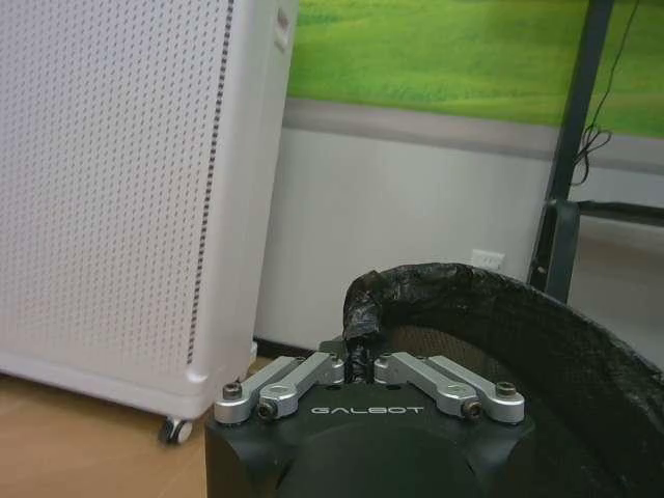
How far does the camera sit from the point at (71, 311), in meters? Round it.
Depth: 0.79 m.
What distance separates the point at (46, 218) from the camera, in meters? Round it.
It's about 0.78 m away.
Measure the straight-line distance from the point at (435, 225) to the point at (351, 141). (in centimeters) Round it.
Around 33 cm.
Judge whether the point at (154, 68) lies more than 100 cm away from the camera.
no
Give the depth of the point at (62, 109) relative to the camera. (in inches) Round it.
Approximately 29 in.
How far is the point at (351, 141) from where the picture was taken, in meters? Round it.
Roughly 1.14 m from the viewpoint.
